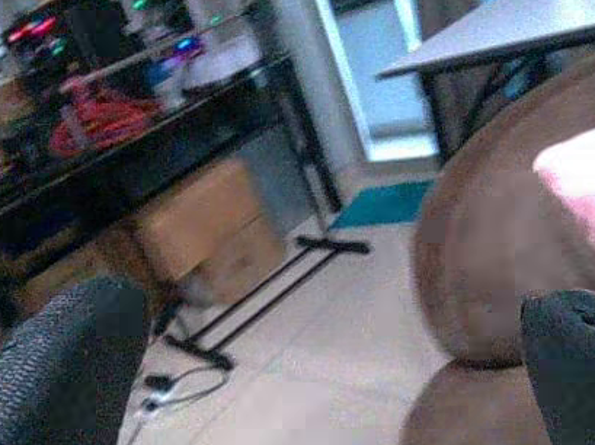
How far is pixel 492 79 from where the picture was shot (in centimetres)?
114.5

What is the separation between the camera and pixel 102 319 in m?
0.080

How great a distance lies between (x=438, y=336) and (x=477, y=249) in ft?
0.444

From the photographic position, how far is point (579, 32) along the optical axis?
0.880 m

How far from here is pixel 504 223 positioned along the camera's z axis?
0.744 meters

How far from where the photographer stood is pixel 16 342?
0.234 feet

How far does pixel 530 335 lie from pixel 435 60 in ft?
3.272

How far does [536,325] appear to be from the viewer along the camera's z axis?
0.316 feet

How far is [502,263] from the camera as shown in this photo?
74.2cm

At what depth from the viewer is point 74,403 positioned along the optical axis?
0.224 ft

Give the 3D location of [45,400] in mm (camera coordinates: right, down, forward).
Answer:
(-28, 20, 64)

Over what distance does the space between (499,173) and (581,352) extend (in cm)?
71.3

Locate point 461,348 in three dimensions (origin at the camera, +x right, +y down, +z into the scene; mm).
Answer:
(218, 167, 779)

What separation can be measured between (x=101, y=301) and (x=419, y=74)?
106.7cm

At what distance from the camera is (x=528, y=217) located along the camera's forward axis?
0.745m

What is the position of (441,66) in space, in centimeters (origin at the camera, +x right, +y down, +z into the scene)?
(24.5, -26.5, 103.2)
